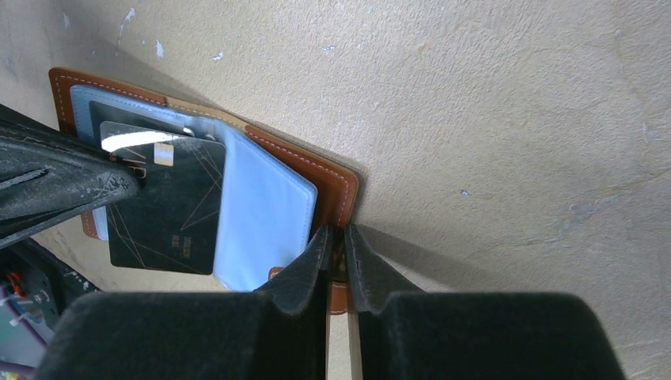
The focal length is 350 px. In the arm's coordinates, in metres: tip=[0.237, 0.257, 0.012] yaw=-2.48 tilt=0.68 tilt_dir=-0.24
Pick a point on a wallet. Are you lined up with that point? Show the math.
Wallet: at (311, 181)
Spot straight below the gripper: (342, 226)
Gap right in the image ~ -0.012 m
Gap up in the image ~ 0.022 m
Image right, in the arm's axes = (cos(yaw), sin(yaw)) = (cos(-2.48), sin(-2.48)) = (-0.789, -0.614)
Image up, in the arm's axes = (-sin(yaw), cos(yaw)) = (0.614, -0.789)
Move = gap right * image right + gap up * image up = -0.012 * (-0.789, -0.614) + 0.022 * (0.614, -0.789) = (0.023, -0.010) m
New position = tip + move = (0.237, 0.257) + (0.023, -0.010) = (0.260, 0.247) m
Length of the move = sqrt(0.023**2 + (-0.010)**2) = 0.025 m
Lined up (within 0.02 m)? 0.025 >= 0.02, so no
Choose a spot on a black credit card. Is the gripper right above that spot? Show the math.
Black credit card: at (161, 222)
Spot straight below the gripper: (342, 226)
Gap right in the image ~ -0.096 m
Gap up in the image ~ -0.009 m
Image right, in the arm's axes = (cos(yaw), sin(yaw)) = (cos(-2.48), sin(-2.48)) = (-0.789, -0.614)
Image up, in the arm's axes = (-sin(yaw), cos(yaw)) = (0.614, -0.789)
Move = gap right * image right + gap up * image up = -0.096 * (-0.789, -0.614) + (-0.009) * (0.614, -0.789) = (0.070, 0.066) m
New position = tip + move = (0.237, 0.257) + (0.070, 0.066) = (0.307, 0.323) m
Length of the move = sqrt(0.070**2 + 0.066**2) = 0.096 m
Lined up (within 0.02 m)? 0.096 >= 0.02, so no
